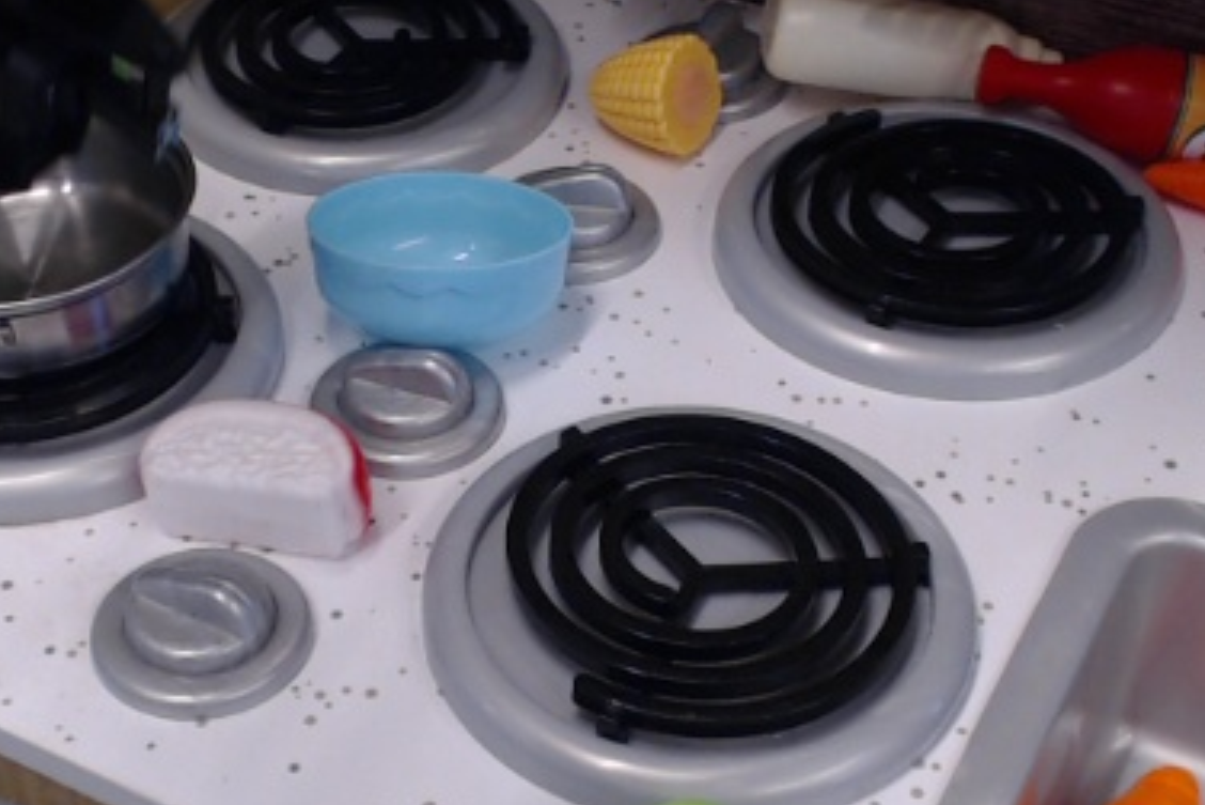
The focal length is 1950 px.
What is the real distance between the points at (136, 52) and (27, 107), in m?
0.035
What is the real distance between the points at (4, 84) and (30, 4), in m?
0.025
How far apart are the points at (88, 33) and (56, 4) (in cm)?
1.1
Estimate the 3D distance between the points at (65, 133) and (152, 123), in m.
0.051
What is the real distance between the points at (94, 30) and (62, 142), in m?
0.062
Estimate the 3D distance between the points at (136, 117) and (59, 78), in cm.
2.1
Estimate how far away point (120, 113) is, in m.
0.476
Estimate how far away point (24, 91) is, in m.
0.474
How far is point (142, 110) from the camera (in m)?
0.475
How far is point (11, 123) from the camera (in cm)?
48.5
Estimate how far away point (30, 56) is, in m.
0.472
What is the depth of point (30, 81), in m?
0.470
